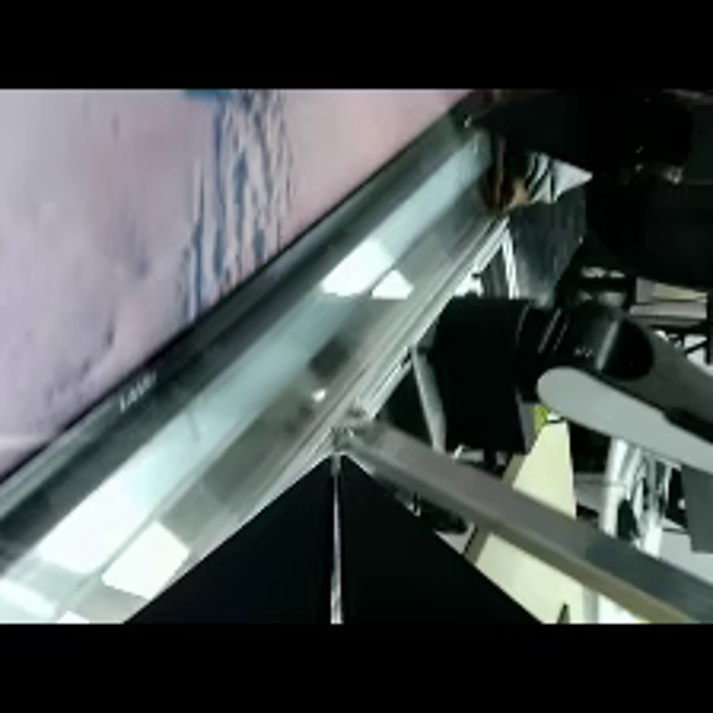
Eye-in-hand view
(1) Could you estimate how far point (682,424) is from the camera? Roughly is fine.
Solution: around 0.54 m
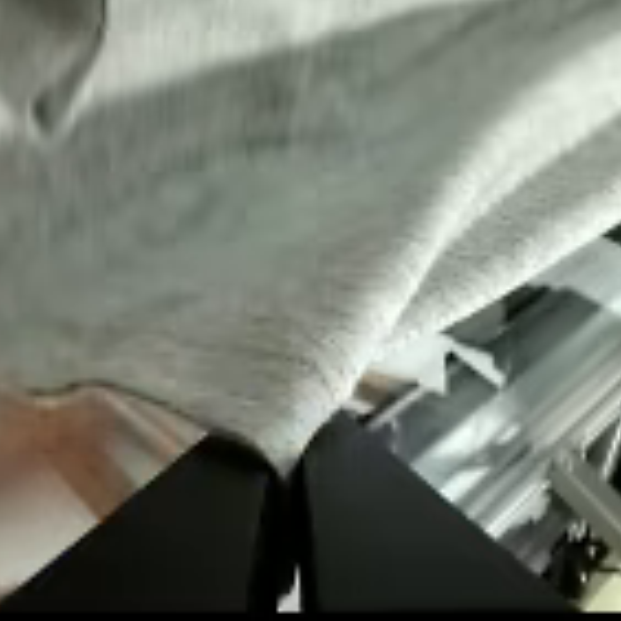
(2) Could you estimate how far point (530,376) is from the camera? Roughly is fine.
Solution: around 0.66 m
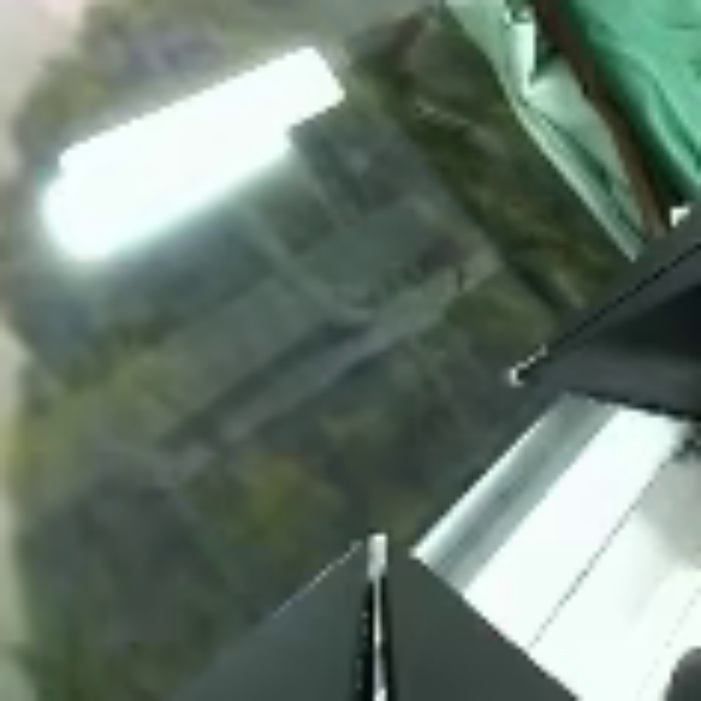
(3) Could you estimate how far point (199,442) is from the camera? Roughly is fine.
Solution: around 0.55 m
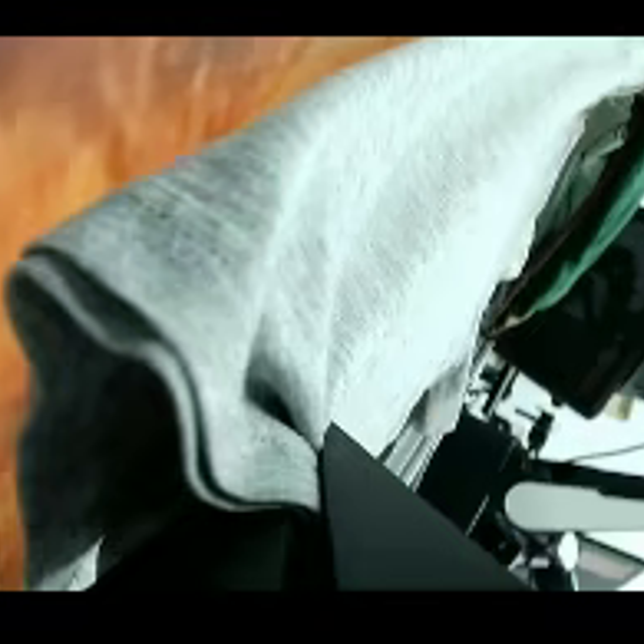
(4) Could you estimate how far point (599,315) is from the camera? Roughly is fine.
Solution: around 1.75 m
